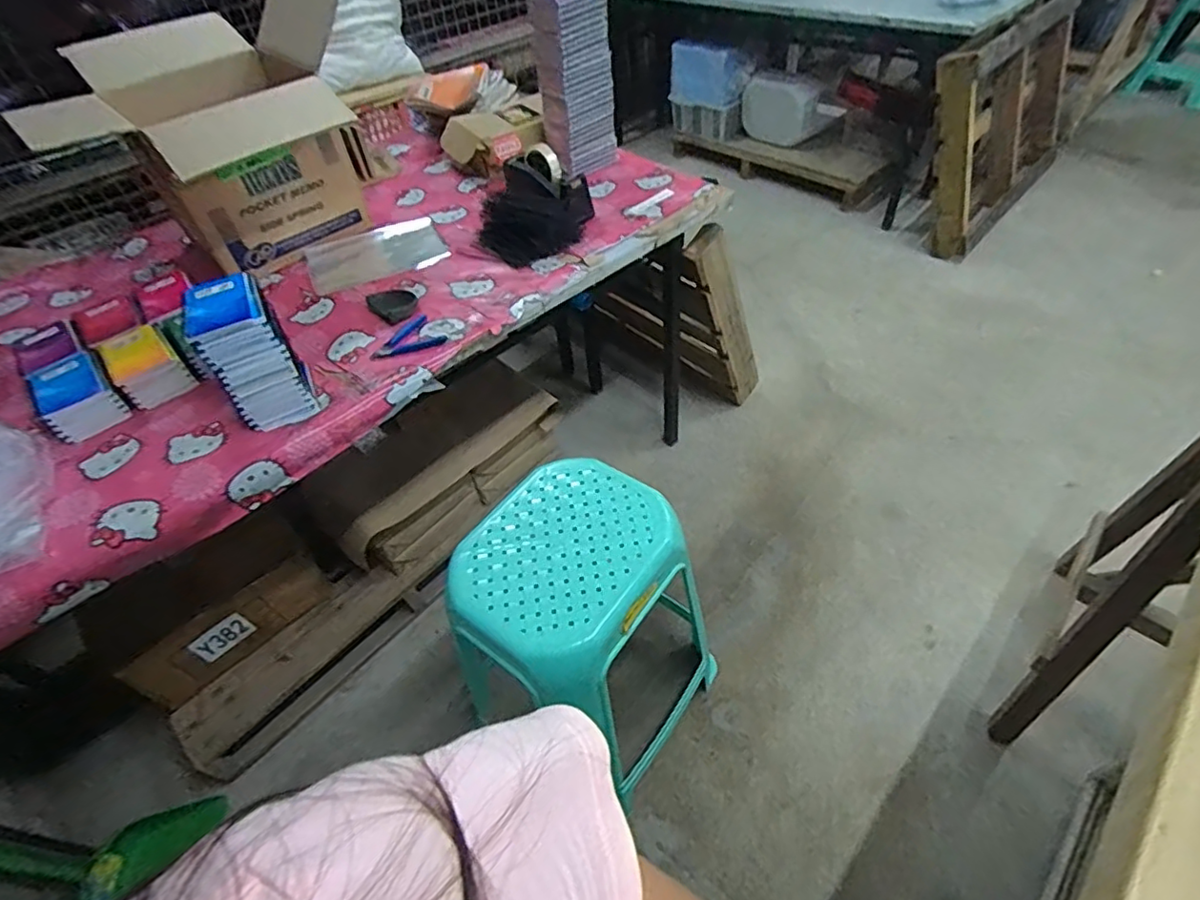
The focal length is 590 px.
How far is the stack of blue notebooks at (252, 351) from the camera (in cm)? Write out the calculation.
Edges: (205, 282), (286, 426)
Real size parallel to the image plane ≈ 24.5 cm
Size in pixels = √((286 - 205)² + (426 - 282)²) = 165 px
Distance from the camera = focal length · real size / size in pixels = 590 · 24.5 / 165 = 87.6 cm
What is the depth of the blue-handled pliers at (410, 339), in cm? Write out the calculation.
Edges: (373, 356), (447, 337)
Real size parallel to the image plane ≈ 13.3 cm
Size in pixels = √((447 - 373)² + (356 - 337)²) = 76 px
Distance from the camera = focal length · real size / size in pixels = 590 · 13.3 / 76 = 103.2 cm
